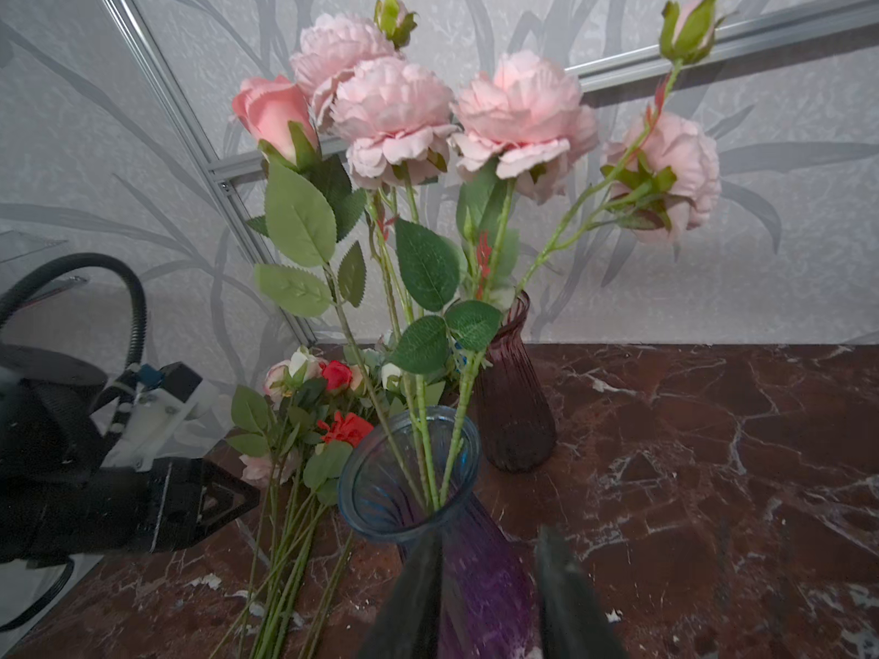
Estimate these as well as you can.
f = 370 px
Relative to the gripper, where exactly is the vase at 485,591: left/right, above/below, ahead/behind, in cm? Answer in JSON. Count right and up and forward as positive.
Answer:
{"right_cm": 0.3, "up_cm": -21.4, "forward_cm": 11.3}
